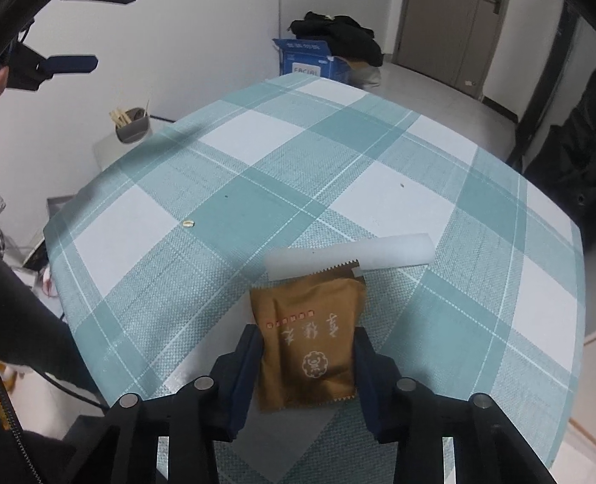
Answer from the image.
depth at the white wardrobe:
no white wardrobe visible
measured distance the brown snack packet at [306, 337] to the spot at [219, 446]:
2.6 inches
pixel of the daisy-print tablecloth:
not found
teal-checked tablecloth (x, y):
[257, 163]
pixel of the white foam strip:
[380, 252]
